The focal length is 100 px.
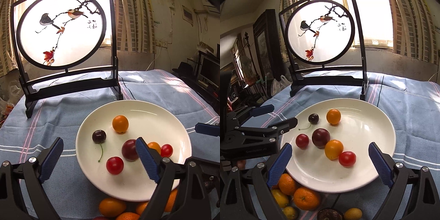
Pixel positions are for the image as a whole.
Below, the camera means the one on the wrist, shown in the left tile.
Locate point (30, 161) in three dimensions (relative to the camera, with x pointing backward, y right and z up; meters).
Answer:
(-0.057, -0.062, -0.042)

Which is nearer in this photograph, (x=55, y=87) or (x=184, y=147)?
(x=184, y=147)

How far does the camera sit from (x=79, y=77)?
1.656 ft

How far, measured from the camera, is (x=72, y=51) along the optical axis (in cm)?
28.3

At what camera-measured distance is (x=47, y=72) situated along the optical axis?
89.3cm

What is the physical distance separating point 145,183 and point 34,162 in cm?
17.7

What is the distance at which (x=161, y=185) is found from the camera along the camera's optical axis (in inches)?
1.86

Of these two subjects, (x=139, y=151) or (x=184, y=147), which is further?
(x=184, y=147)

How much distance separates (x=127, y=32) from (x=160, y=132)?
834mm

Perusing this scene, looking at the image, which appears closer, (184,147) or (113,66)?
(184,147)

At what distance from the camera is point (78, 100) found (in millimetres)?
362

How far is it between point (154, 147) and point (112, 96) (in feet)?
0.834

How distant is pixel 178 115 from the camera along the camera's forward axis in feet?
0.985

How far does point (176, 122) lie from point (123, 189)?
0.674ft

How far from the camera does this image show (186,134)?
7.69 inches

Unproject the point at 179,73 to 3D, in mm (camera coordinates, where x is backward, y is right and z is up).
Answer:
(-999, 853, 434)

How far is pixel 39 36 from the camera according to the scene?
0.204 metres
